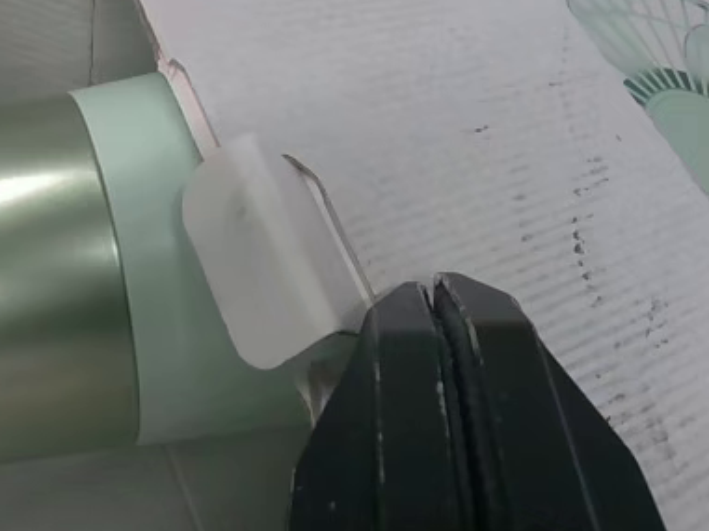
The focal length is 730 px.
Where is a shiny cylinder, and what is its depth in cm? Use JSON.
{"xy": [0, 282], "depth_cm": 8.7}
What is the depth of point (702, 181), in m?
0.13
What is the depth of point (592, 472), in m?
0.06
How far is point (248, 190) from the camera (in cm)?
9.6
